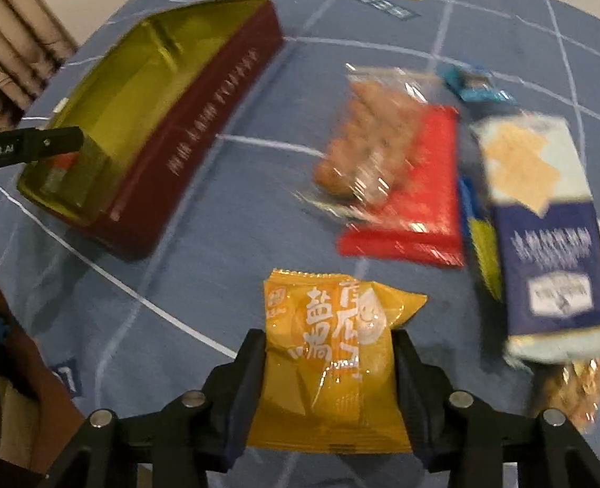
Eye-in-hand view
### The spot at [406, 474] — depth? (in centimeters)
I'd estimate 11.9 centimeters.

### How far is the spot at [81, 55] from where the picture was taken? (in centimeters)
I'd say 42.4 centimeters.

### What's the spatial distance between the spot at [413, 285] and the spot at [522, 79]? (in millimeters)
Around 197 millimeters.

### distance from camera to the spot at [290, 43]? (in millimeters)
256 millimeters.

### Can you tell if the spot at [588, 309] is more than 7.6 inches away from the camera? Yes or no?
no

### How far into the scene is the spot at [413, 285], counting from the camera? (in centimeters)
15.3 centimeters or so.

